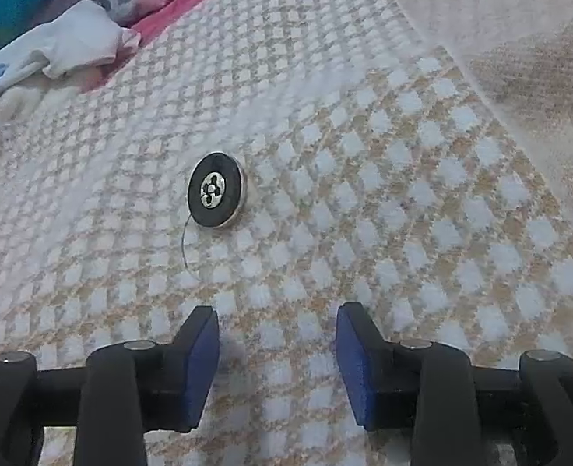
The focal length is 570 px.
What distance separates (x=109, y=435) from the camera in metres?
0.072

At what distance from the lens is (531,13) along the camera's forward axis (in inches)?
7.91

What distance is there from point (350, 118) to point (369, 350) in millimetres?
83

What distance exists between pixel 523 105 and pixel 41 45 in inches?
21.02

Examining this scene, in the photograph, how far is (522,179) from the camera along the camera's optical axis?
0.427 feet

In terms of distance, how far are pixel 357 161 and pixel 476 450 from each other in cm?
10.3

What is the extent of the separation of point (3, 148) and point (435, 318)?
1.379ft

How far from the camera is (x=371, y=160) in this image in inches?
6.21

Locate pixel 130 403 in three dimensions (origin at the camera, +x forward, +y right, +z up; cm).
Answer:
(8.1, -2.2, -2.5)

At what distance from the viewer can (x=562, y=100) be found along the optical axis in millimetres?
158

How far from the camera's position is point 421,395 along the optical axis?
0.086 m

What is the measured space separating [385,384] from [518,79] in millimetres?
120

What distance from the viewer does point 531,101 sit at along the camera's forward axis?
0.540 feet

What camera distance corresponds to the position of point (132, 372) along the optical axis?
0.297 feet

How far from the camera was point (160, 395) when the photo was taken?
0.310ft

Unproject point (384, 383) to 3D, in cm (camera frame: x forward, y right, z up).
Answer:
(9.7, 1.7, -2.6)

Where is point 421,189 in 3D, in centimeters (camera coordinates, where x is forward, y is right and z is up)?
(14.5, 3.4, 1.1)
